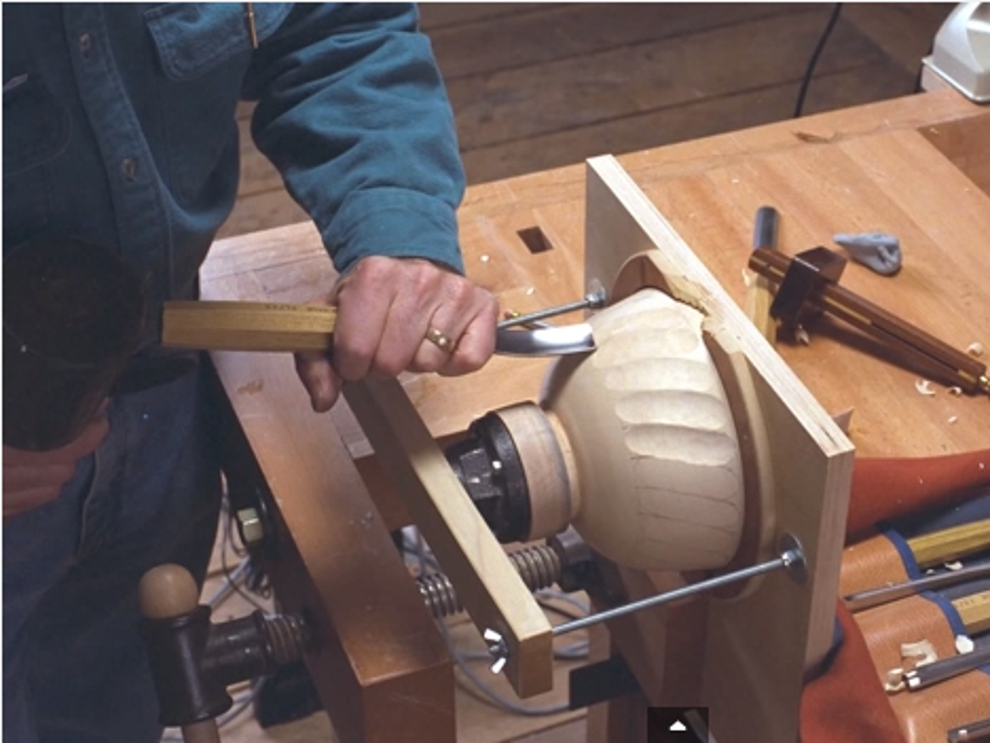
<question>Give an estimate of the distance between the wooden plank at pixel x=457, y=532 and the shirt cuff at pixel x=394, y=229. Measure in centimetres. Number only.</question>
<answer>23</answer>
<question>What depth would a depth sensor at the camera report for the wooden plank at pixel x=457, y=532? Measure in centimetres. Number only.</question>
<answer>138</answer>
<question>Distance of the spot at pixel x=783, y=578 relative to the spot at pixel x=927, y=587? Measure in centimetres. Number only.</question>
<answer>16</answer>
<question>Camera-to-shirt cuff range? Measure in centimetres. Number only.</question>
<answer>152</answer>
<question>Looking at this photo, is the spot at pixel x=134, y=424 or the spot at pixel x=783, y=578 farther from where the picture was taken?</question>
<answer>spot at pixel x=134, y=424</answer>
